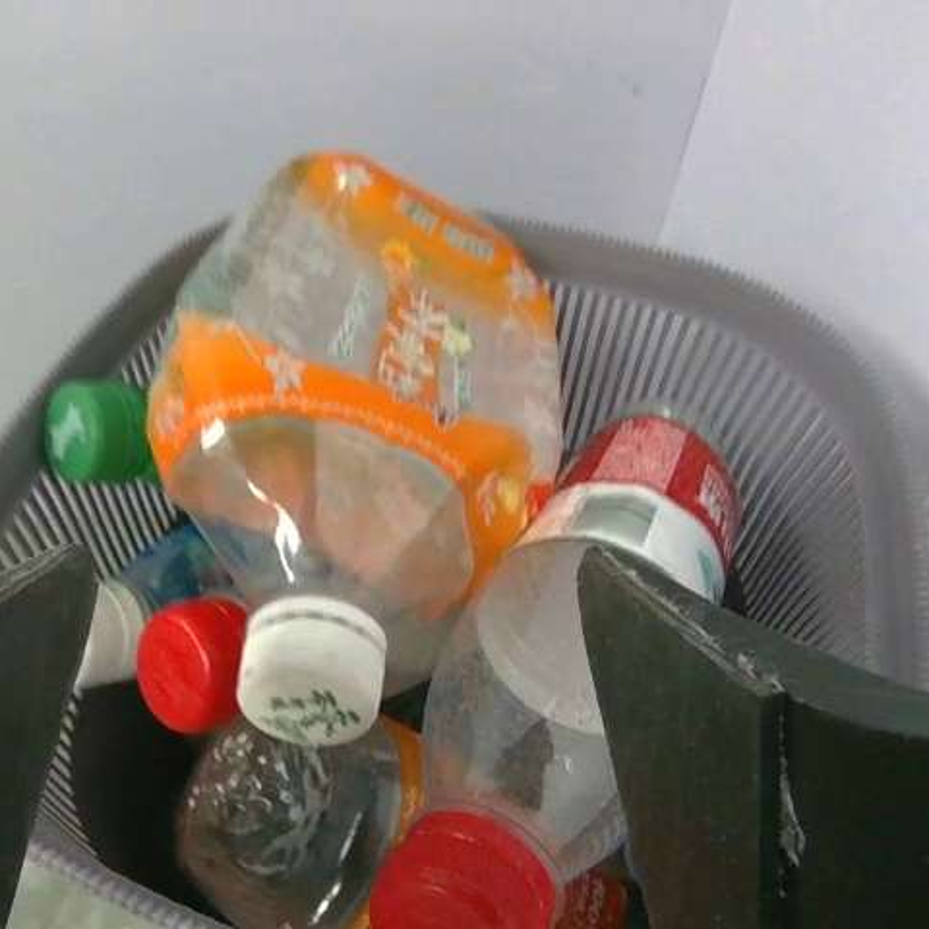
Question: To drag a selection box from the center of the green bottle seen at (95, 440) to the center of the red cap seen at (192, 639) in top-origin pixel coordinates, would the y displacement be negative or positive?
Answer: positive

Question: Counting pixel rows from the top of the image, which of the green bottle seen at (95, 440) or the red cap seen at (192, 639) has the higher row index?
Answer: the red cap

Question: Taking x to grow rightward, would the offset dx = x_object - x_centre for the green bottle seen at (95, 440) be positive or negative?
Answer: negative

Question: Judged from the camera's view, is the sentence 'the green bottle seen at (95, 440) is not on the gripper's right' true or false?
Answer: true

